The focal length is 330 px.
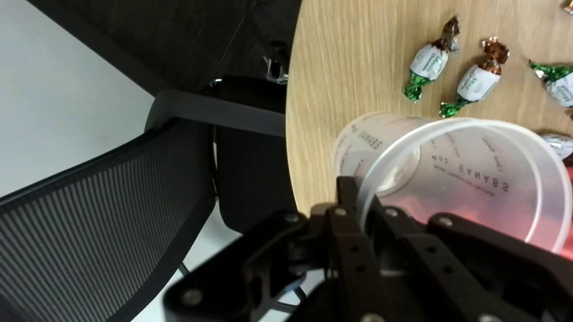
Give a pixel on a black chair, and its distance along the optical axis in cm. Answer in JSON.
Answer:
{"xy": [148, 192], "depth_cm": 58.7}

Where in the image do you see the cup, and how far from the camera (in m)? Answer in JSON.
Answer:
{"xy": [474, 166], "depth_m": 0.184}

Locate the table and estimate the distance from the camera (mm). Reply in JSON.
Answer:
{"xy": [344, 57], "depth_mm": 262}

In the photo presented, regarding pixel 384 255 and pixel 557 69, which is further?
pixel 557 69

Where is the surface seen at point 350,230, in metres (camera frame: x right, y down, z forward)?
(0.021, 0.023, 0.112)

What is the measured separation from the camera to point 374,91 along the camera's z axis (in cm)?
26.7

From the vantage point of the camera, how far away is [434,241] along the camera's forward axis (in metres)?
0.102

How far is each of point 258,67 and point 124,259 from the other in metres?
0.757

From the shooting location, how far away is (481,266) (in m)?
0.109

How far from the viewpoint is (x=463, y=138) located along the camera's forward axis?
185mm

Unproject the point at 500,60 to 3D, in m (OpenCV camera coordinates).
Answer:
(0.142, -0.069, 0.222)

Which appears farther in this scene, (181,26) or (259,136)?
(181,26)

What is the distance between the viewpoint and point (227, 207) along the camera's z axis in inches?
34.98

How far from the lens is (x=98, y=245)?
541mm

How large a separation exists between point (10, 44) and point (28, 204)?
0.973 metres

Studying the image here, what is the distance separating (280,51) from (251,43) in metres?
0.490

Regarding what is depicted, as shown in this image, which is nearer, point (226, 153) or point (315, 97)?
point (315, 97)

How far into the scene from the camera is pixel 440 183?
0.679ft

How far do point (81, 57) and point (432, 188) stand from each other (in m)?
1.356

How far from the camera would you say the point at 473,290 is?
0.257ft
